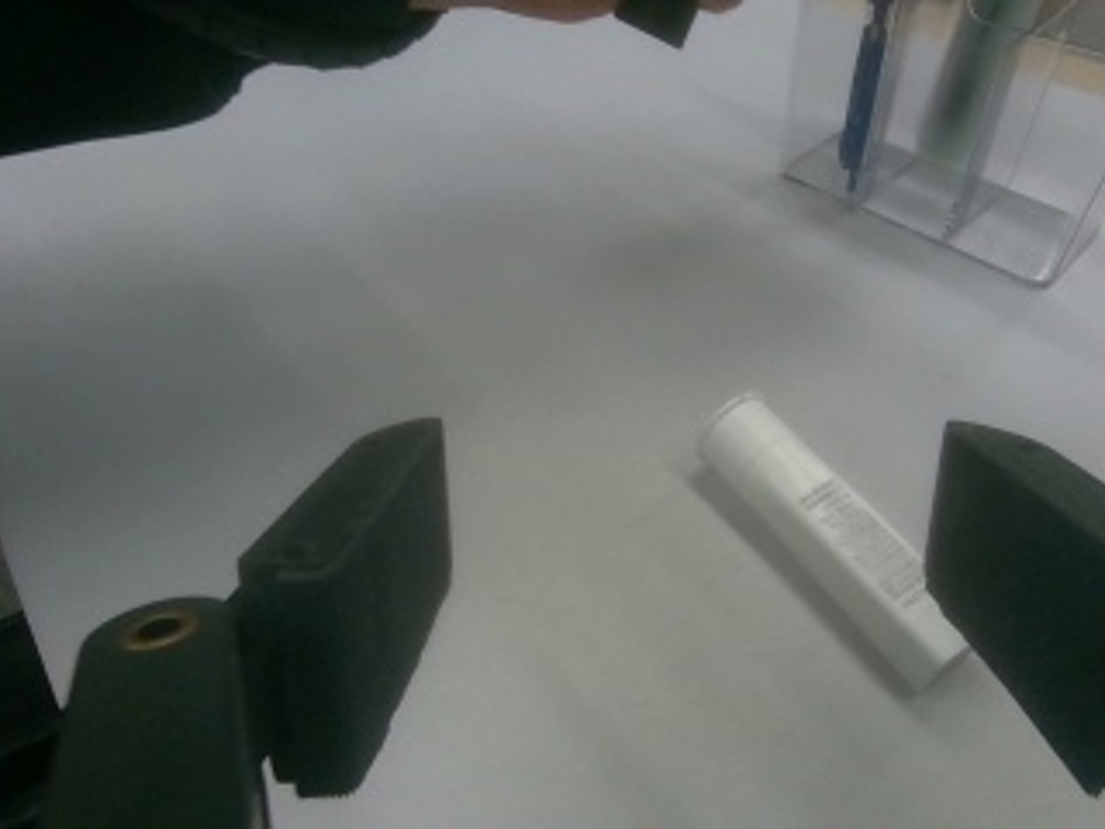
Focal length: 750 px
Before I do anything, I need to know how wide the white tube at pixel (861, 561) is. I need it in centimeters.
2.3 centimeters
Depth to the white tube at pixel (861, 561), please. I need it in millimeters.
187 millimeters
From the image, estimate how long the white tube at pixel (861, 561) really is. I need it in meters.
0.087 meters
